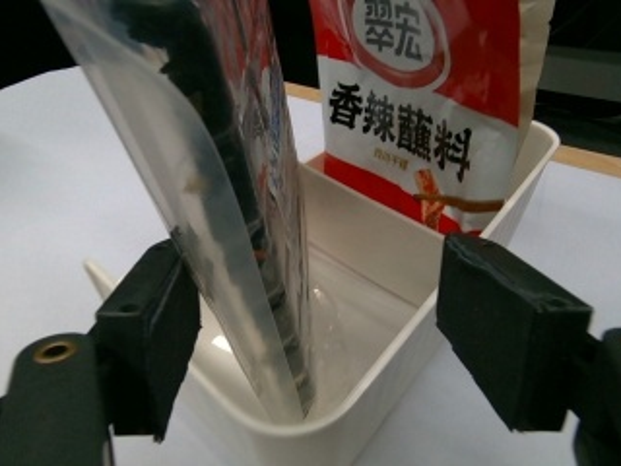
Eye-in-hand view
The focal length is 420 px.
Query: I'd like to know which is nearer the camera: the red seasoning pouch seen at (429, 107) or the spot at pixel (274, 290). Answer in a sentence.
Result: Between the red seasoning pouch seen at (429, 107) and the spot at pixel (274, 290), the one more in the foreground is the spot at pixel (274, 290).
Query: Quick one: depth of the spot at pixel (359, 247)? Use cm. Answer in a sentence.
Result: The range from the camera to the spot at pixel (359, 247) is 26.3 centimeters.
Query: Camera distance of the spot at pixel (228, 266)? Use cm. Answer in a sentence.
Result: Relative to the camera, the spot at pixel (228, 266) sits at a depth of 7.4 centimeters.
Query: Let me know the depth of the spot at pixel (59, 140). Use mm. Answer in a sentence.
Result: The spot at pixel (59, 140) appears at a camera distance of 449 millimeters.
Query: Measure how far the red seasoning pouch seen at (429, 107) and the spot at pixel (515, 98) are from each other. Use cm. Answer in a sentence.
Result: The real-world distance between the red seasoning pouch seen at (429, 107) and the spot at pixel (515, 98) is approximately 5.1 centimeters.
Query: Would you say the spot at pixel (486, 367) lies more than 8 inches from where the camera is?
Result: no
